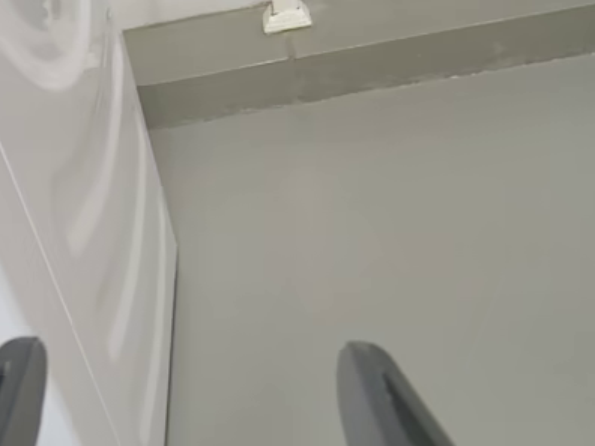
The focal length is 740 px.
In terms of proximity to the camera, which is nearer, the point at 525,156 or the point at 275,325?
the point at 275,325

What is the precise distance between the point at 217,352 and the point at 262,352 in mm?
42

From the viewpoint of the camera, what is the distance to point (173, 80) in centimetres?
98.3

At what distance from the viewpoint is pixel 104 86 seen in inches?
21.75

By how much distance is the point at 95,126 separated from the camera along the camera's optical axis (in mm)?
504

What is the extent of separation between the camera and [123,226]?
0.55 meters

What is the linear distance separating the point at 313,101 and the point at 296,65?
0.09 metres

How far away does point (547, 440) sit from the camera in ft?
1.90

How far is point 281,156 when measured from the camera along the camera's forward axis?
0.99 meters

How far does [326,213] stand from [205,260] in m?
0.15

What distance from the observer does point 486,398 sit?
0.62 metres

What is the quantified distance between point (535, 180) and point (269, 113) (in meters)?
0.38

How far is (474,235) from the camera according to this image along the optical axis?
799 mm

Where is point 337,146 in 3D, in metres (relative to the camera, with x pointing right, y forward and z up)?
(0.049, 0.994, 0.100)

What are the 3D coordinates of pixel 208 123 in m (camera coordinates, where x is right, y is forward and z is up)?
(-0.133, 1.089, 0.146)

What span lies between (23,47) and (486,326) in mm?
474

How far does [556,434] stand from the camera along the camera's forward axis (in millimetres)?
582

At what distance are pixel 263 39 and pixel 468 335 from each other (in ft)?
1.75

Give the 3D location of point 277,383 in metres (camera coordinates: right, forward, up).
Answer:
(-0.019, 0.653, -0.141)
